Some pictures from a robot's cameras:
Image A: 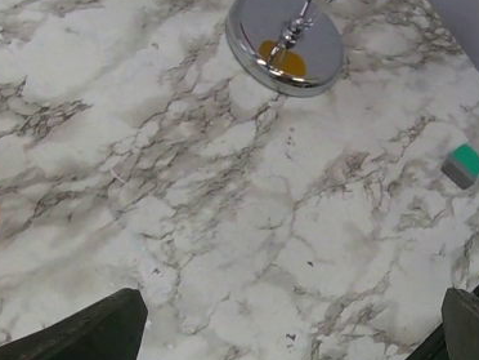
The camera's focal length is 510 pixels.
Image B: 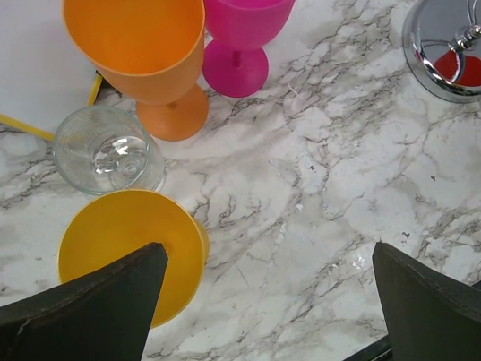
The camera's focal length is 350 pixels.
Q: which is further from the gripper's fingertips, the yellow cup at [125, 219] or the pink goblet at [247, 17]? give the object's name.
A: pink goblet
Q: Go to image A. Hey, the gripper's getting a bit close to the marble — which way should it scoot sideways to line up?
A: left
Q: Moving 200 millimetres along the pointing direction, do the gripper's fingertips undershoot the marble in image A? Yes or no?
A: yes
